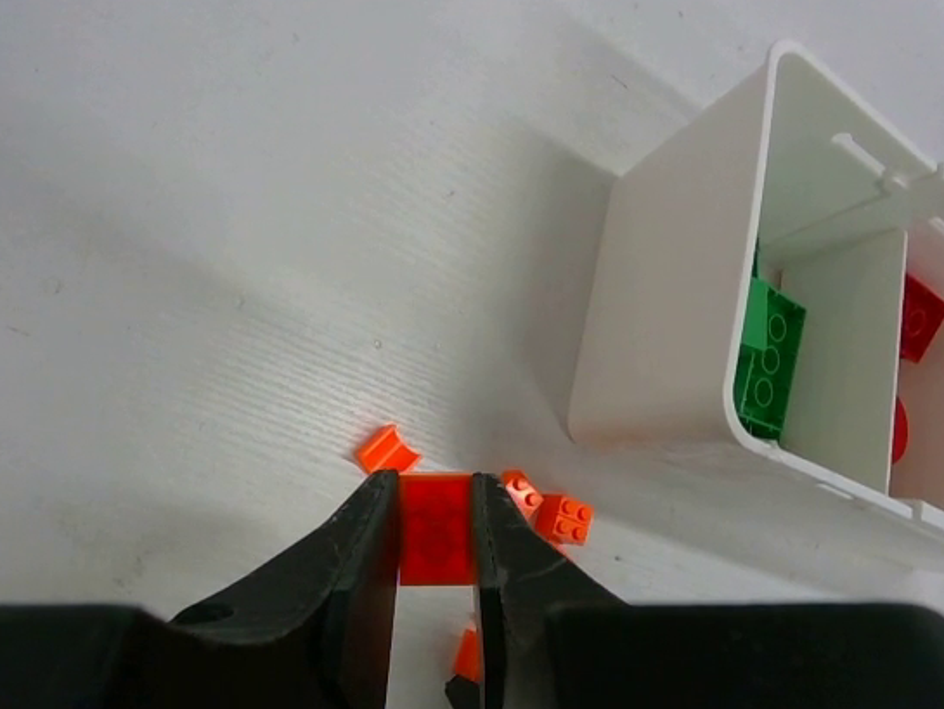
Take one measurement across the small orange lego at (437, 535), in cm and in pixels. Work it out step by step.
Real size ~ 2.3 cm
Endpoints: (437, 475), (437, 585)
Apparent size = 585 - 475 = 110 px
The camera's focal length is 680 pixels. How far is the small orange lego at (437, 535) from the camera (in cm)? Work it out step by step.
Depth = focal length * real size / apparent size = 680 * 2.3 / 110 = 14.2 cm
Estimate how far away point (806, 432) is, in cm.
30.3
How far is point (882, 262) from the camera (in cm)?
29.6
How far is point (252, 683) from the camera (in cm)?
4.7
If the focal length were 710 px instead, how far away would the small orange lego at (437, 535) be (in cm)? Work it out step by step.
Depth = focal length * real size / apparent size = 710 * 2.3 / 110 = 14.8 cm
